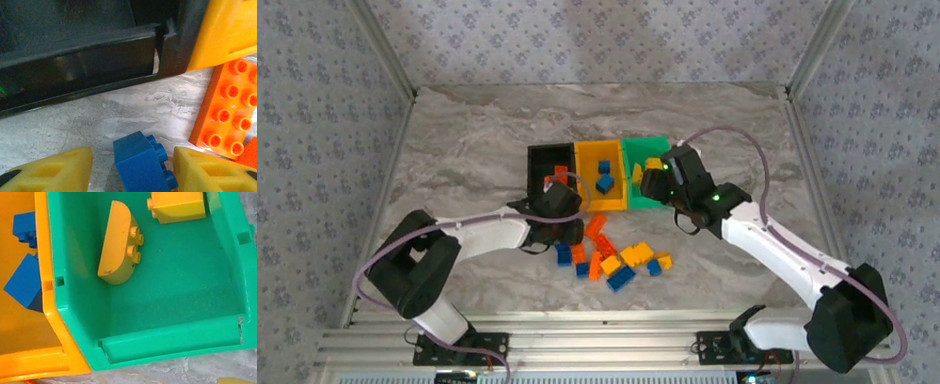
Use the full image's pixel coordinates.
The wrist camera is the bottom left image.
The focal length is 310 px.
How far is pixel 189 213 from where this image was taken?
0.25 m

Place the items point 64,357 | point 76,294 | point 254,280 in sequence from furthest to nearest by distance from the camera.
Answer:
point 64,357
point 76,294
point 254,280

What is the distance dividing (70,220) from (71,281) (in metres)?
0.05

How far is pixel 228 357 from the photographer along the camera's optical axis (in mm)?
234

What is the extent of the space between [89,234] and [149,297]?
0.07 metres

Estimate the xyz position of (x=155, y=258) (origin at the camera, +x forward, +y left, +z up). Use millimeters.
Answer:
(264, -22, 25)

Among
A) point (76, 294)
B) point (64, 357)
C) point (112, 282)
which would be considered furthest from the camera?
point (112, 282)

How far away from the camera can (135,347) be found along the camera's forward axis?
21.3 centimetres

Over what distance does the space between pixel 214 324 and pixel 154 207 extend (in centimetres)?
10.0

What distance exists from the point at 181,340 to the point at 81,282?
77mm

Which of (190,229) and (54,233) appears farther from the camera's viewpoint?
(190,229)

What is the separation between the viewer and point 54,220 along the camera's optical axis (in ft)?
0.69

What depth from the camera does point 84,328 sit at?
20.5cm

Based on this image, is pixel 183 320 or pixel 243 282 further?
pixel 183 320

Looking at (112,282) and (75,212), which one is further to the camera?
(112,282)

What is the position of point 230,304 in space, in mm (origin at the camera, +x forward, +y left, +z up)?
(237, -76, -12)

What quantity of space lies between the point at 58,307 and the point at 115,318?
7.6cm

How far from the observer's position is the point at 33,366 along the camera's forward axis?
23.8cm

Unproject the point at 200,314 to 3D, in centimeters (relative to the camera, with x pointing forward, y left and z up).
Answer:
(24.3, -5.5, -2.0)

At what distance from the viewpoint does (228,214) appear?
17.7 cm

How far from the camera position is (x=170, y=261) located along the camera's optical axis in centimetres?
25.9

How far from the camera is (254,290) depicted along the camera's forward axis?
0.18 meters

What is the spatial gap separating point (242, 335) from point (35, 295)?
0.16 m
